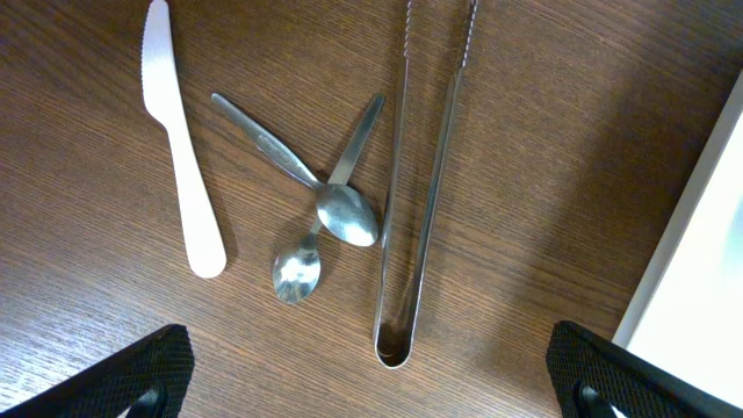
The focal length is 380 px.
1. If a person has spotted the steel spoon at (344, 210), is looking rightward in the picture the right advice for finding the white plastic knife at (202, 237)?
no
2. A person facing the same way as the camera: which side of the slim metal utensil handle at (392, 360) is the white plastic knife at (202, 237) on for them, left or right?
left
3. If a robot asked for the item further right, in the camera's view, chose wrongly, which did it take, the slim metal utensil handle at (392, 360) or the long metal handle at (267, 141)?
the long metal handle
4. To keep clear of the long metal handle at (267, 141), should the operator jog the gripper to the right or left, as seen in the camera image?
right
